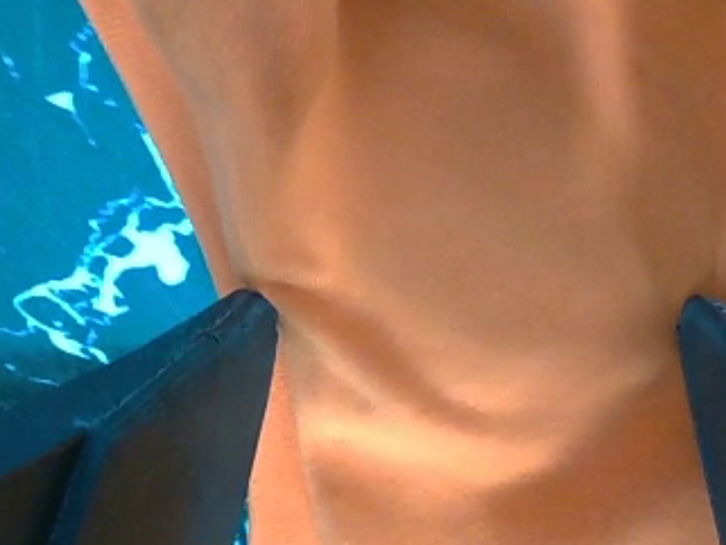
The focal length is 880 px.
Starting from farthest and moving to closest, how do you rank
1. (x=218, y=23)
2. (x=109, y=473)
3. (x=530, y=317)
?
(x=530, y=317)
(x=218, y=23)
(x=109, y=473)

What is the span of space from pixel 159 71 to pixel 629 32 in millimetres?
68

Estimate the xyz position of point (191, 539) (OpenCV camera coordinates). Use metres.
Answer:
(-0.021, 0.032, 0.115)

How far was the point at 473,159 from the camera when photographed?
129 mm

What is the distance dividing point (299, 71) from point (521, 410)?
67 mm

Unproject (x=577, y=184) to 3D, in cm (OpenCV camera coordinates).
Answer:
(3.2, -1.3, 12.8)

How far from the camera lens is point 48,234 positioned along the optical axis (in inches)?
6.38

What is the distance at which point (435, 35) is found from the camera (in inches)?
4.78

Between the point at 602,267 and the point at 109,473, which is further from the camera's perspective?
the point at 602,267

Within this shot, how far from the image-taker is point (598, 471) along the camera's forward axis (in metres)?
0.154

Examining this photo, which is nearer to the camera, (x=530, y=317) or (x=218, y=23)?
(x=218, y=23)

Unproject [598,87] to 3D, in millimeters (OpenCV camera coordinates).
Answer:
(34, -27, 122)

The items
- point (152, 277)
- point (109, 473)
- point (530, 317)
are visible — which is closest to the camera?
point (109, 473)

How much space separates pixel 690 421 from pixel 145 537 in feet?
0.306

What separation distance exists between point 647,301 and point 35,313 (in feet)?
0.362

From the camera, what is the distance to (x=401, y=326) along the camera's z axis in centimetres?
14.1

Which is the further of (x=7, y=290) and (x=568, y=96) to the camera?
(x=7, y=290)

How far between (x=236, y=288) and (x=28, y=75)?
47 mm

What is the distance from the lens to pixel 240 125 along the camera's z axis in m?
0.125

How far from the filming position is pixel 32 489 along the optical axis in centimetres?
7.7

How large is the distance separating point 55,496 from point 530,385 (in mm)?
84

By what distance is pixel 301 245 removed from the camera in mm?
135

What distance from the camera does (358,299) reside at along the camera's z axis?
13.9cm
